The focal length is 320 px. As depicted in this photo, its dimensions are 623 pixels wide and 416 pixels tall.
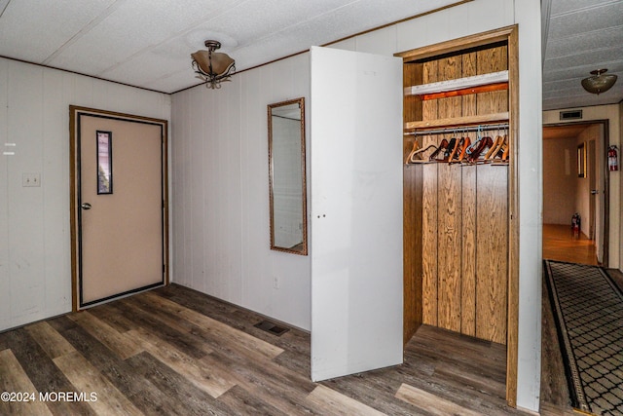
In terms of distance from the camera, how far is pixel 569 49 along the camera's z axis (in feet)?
9.30

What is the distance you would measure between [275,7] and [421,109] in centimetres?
144

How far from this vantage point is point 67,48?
2766 mm

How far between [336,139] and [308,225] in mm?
979

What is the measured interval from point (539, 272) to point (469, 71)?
1663 mm

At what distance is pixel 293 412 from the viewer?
6.18 ft

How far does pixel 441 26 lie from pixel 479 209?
1.44 metres

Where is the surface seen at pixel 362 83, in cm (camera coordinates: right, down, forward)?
(35, -85, 220)

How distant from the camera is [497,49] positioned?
2506mm

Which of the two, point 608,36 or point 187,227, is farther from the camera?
point 187,227

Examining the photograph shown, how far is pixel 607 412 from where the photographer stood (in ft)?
6.04

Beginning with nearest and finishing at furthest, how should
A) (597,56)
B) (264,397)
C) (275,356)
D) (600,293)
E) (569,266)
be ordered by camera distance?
(264,397) → (275,356) → (597,56) → (600,293) → (569,266)

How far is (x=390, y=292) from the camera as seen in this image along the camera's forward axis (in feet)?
7.64

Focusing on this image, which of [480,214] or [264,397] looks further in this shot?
[480,214]

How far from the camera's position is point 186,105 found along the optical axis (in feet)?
13.2

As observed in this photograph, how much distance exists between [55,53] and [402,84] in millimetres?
3025

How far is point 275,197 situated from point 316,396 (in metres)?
1.71

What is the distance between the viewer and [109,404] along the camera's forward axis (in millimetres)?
1957

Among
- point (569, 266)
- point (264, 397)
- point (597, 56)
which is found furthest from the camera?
point (569, 266)

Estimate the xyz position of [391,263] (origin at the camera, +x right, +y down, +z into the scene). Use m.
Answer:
(0.58, 0.40, 2.33)

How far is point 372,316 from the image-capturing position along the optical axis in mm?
2281

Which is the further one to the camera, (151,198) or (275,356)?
(151,198)

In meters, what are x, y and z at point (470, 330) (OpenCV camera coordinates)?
(1.36, 1.05, 2.74)
